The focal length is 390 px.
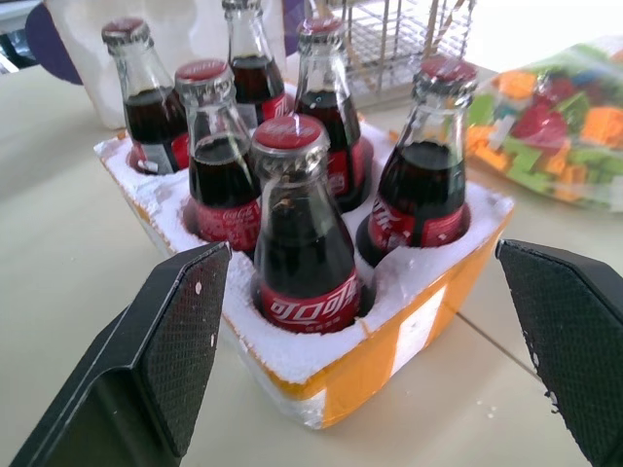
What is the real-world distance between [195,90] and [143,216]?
0.10 metres

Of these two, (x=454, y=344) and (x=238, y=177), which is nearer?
(x=238, y=177)

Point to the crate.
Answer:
(390, 340)

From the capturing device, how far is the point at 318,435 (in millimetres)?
240

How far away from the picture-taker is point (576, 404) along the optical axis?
2.77 inches

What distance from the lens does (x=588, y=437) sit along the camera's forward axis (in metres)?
0.07

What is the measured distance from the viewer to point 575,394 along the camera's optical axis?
71 mm

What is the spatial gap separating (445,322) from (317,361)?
0.13m

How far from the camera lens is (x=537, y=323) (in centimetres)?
8.4

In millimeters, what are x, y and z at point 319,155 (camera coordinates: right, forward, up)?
(5, 144, 29)

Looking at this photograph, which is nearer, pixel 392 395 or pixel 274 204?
pixel 274 204

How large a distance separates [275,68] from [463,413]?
0.29 m

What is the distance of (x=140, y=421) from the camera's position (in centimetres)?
6.3

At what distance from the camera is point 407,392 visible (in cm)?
25.6

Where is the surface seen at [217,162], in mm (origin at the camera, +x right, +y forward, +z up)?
(-48, 204, 38)

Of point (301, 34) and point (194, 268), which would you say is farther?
point (301, 34)

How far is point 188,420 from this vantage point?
7.3 cm

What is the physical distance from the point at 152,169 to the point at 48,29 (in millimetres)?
312
